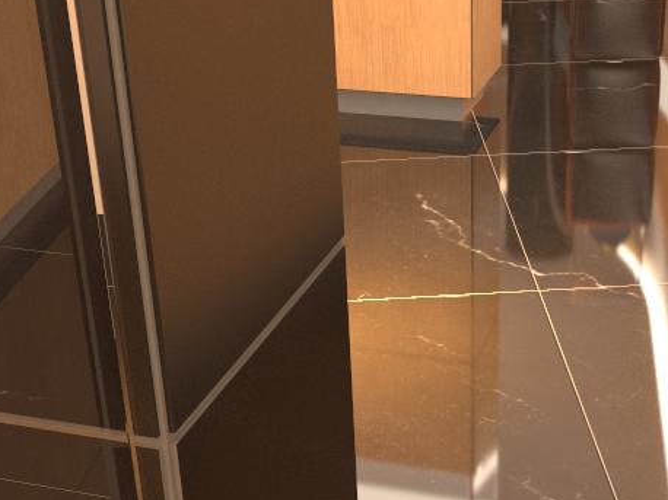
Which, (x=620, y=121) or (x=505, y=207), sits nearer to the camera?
(x=505, y=207)

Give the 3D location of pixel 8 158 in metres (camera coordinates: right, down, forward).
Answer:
(-0.19, -0.05, 0.77)

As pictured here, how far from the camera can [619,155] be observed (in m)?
4.14

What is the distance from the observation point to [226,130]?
1.04 metres

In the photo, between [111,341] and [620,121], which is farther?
[620,121]

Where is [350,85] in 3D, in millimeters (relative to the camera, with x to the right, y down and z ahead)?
(60, -575, 4537)

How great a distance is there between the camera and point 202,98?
992 mm

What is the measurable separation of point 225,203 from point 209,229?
1.3 inches

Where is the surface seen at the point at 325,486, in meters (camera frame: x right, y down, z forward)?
(-0.01, 0.25, 1.36)

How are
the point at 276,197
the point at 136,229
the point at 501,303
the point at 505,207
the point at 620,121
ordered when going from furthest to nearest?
the point at 620,121, the point at 505,207, the point at 501,303, the point at 276,197, the point at 136,229

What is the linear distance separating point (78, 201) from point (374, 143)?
11.4ft

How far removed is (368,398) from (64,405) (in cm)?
201

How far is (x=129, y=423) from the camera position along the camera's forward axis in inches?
39.0

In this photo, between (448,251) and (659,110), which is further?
(659,110)

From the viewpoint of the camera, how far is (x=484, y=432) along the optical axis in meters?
2.69

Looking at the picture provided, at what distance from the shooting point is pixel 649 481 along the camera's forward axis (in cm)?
250

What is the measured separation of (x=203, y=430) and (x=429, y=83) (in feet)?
11.4

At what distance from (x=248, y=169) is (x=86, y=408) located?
276 millimetres

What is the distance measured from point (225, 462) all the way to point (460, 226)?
2.62m

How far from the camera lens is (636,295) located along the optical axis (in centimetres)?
323

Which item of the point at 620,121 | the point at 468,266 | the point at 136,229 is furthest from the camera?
the point at 620,121

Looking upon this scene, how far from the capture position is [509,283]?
10.9ft

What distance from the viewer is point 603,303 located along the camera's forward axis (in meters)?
3.20
